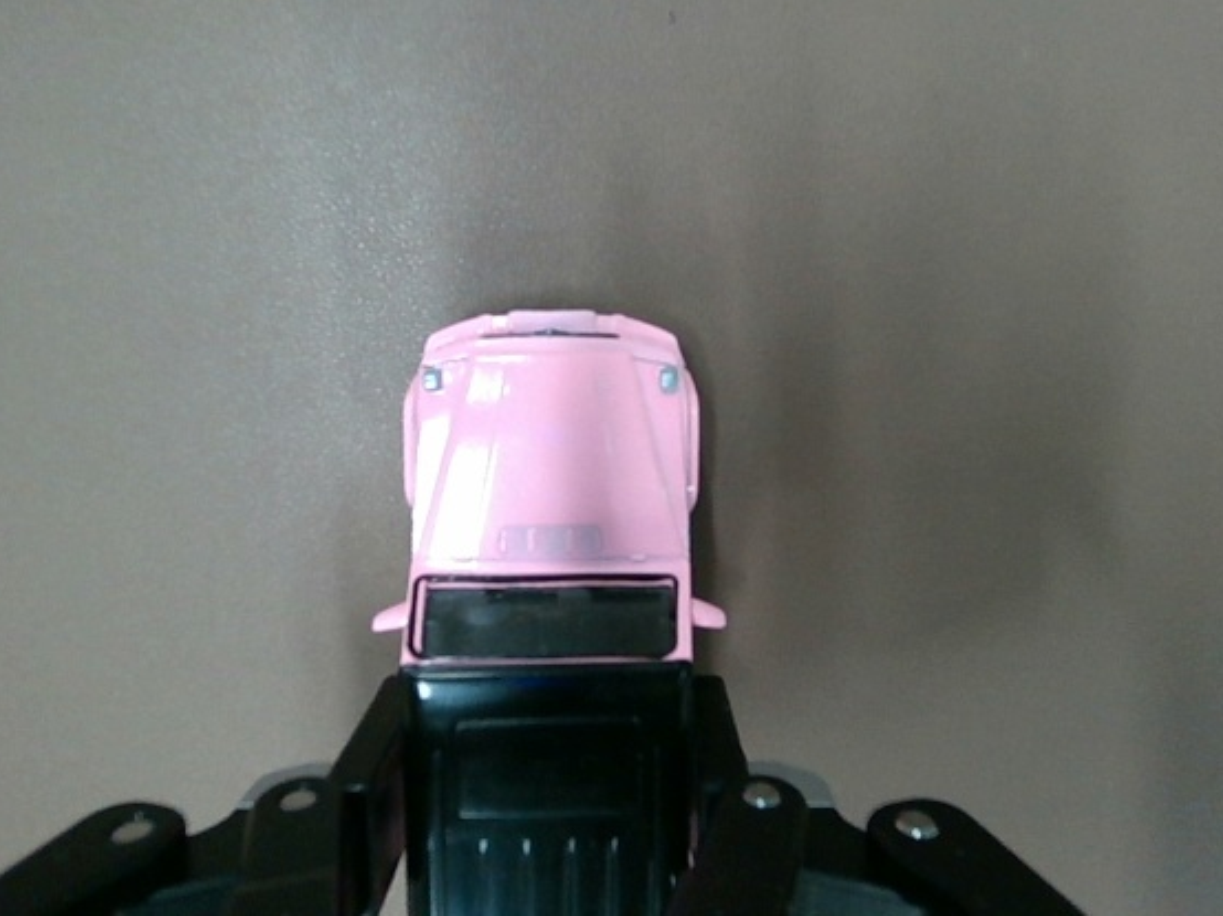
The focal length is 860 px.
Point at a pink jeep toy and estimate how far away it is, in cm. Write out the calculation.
Pixel: (550, 442)
Edge pixels: (543, 311), (549, 660)
Size in pixels = √((549 − 543)² + (660 − 311)²) = 349 px
Physical size ≈ 5.6 cm
Depth = focal length × physical size / size in pixels = 860 × 5.6 / 349 = 13.8 cm
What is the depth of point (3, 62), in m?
0.163
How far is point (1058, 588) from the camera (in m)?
0.176
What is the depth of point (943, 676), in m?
0.177
